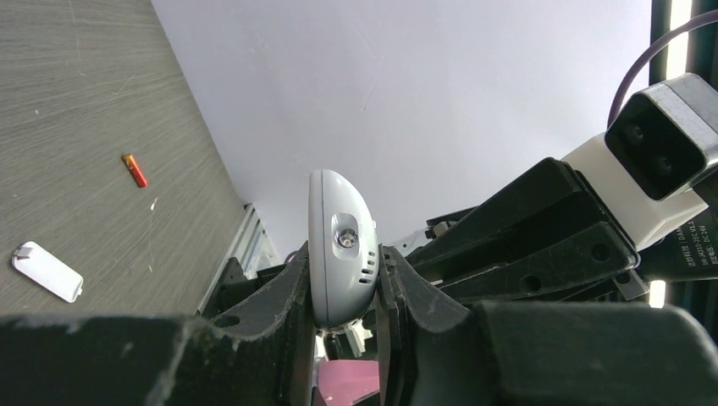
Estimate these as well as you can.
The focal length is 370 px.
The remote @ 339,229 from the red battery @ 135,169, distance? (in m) 0.441 m
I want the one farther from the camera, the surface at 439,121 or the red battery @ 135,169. the surface at 439,121
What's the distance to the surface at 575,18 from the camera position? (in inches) 28.7 in
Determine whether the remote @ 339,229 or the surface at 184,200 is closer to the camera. the remote @ 339,229
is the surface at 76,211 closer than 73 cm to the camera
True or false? true
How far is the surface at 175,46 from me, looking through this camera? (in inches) 27.0 in
